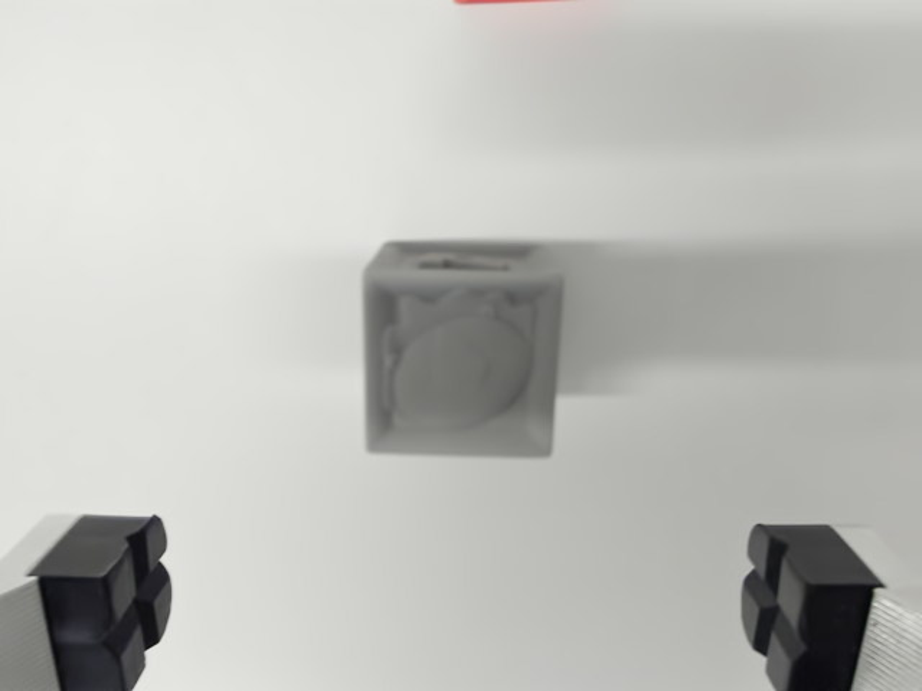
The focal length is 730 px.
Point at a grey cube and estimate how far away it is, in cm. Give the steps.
Pixel: (463, 315)
Opposite edges: (366, 349), (558, 349)
Apparent size = 558 - 366 = 192 px
Actual size ≈ 5.2 cm
Depth = focal length · actual size / apparent size = 730 · 5.2 / 192 = 19.8 cm
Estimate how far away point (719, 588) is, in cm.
27.9
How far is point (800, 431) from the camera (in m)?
0.26
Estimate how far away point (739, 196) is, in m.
0.24
